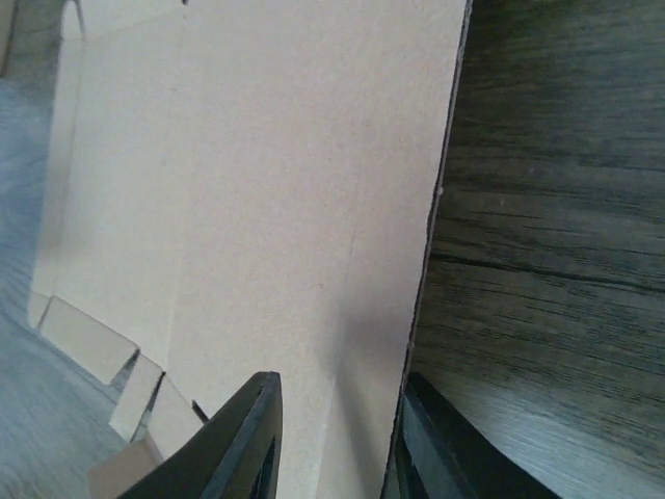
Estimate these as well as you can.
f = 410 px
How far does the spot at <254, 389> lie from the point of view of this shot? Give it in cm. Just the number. 8.2
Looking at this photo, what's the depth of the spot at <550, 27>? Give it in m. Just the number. 0.117
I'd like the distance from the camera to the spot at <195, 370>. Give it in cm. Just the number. 20.6
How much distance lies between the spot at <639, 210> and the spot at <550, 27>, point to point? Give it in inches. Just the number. 2.3
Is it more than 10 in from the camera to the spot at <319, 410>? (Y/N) N
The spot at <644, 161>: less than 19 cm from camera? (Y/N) Y
